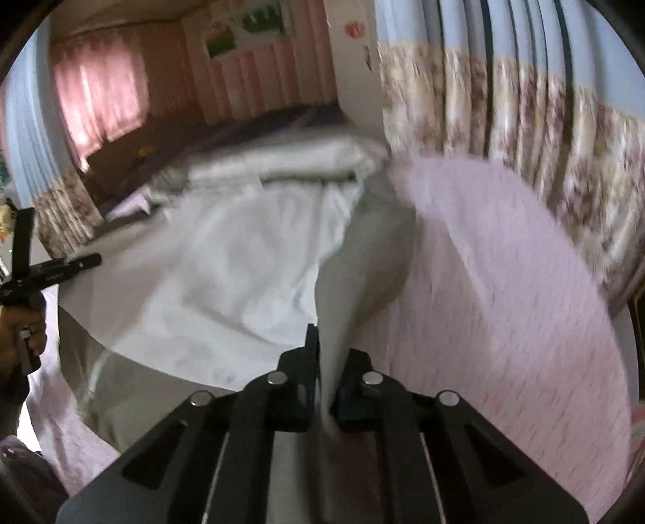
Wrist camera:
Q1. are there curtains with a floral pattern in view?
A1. yes, there are curtains with a floral pattern on their lower part.

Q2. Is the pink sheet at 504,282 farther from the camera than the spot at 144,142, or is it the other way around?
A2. spot at 144,142

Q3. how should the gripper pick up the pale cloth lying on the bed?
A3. pinch a loose fold or edge gently and lift slowly so it doesn't snag or drag the bedding.

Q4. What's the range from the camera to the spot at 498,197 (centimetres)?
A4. 29

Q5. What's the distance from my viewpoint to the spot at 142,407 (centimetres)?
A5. 14

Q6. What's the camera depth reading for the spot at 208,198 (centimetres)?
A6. 38

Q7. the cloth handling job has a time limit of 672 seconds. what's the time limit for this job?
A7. 672 seconds

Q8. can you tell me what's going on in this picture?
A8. a black gripper is at a bed with a pink fuzzy cover and a pale grey-white cloth on it, with blue and floral curtains around and another handheld device at the left.

